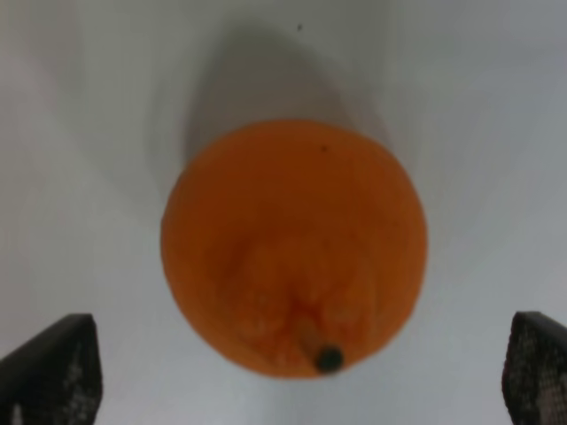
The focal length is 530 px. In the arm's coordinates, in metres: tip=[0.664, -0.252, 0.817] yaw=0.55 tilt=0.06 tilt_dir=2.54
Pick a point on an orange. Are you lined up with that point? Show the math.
Orange: at (291, 239)
Spot straight below the gripper: (301, 329)
Offset right in the image ≈ -0.002 m
Offset up in the image ≈ 0.018 m
Image right, in the arm's axes = (cos(yaw), sin(yaw)) = (cos(0.55), sin(0.55)) = (0.853, 0.523)
Image up, in the arm's axes = (-sin(yaw), cos(yaw)) = (-0.523, 0.853)
Move = offset right * image right + offset up * image up = -0.002 * (0.853, 0.523) + 0.018 * (-0.523, 0.853) = (-0.011, 0.014) m
Goal = tip + move = (0.664, -0.252) + (-0.011, 0.014) = (0.653, -0.238) m
Distance to move = sqrt((-0.011)^2 + 0.014^2) = 0.018 m
Lined up (within 0.02 m)? 0.018 < 0.02, so yes
